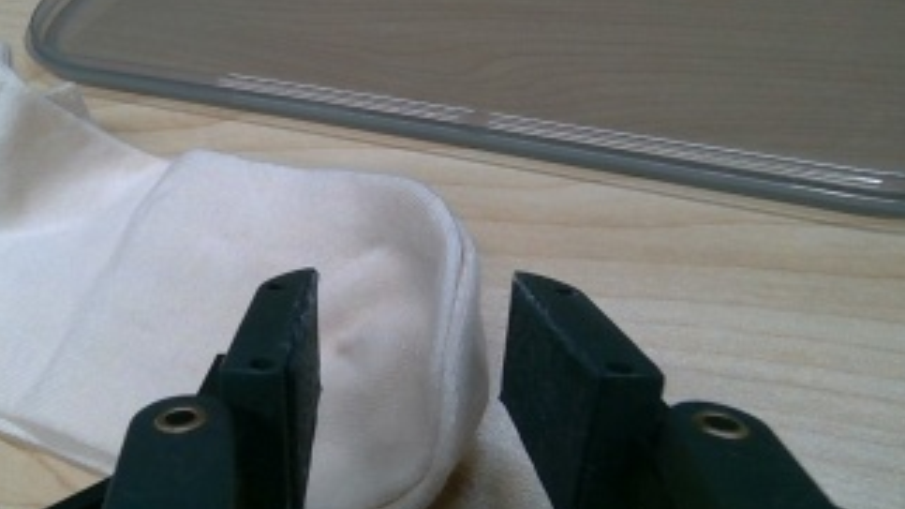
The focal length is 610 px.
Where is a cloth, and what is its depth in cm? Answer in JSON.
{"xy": [29, 274], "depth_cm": 15.3}
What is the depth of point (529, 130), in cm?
17.0
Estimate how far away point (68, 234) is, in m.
0.159
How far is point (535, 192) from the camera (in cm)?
15.9
